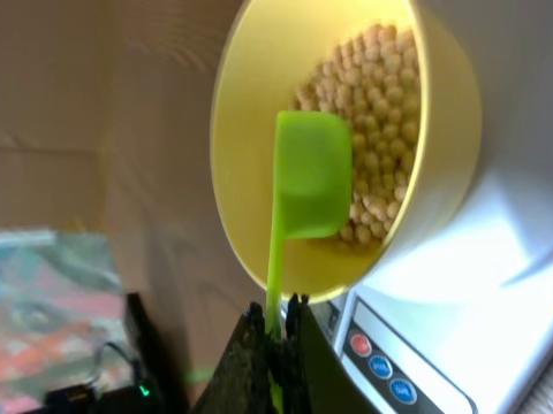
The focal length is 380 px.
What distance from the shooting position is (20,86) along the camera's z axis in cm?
71.5

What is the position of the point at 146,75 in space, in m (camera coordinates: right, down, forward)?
(-0.197, -0.201, 0.560)

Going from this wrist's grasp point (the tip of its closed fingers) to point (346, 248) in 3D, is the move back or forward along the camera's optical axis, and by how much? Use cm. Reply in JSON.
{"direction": "forward", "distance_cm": 5.6}

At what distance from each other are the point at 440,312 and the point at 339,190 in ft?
0.243

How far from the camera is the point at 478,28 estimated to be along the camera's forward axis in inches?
4.62

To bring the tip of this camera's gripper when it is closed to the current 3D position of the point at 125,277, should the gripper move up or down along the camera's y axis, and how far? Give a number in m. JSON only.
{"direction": "down", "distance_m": 0.100}

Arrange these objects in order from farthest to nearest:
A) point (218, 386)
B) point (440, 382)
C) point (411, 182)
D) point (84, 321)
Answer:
point (84, 321)
point (440, 382)
point (411, 182)
point (218, 386)

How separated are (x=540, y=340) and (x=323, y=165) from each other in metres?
0.091

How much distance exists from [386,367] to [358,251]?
68mm

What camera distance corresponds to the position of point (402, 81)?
0.444 ft

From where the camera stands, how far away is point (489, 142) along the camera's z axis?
0.116m

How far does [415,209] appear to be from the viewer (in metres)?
0.093

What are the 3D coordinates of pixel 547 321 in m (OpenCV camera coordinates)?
(0.086, 0.037, 0.121)

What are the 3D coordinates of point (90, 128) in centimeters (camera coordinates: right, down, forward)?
(-41.5, -17.6, 81.7)

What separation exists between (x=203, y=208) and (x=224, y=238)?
54 mm

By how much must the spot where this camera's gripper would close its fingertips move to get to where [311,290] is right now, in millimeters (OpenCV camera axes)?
(14, -7, 28)

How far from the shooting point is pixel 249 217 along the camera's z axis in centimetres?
17.4

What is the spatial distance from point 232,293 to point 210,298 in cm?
5.0

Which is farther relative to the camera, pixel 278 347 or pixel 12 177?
pixel 12 177

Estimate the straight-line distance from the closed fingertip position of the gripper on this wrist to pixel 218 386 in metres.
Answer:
0.033

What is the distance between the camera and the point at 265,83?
174 mm

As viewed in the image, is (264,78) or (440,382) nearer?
(440,382)

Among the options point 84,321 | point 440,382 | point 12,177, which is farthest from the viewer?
point 84,321

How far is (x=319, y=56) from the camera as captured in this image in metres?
0.167

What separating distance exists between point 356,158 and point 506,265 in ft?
0.208

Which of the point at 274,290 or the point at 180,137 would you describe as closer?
the point at 274,290

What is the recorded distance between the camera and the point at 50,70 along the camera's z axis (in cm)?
72.9
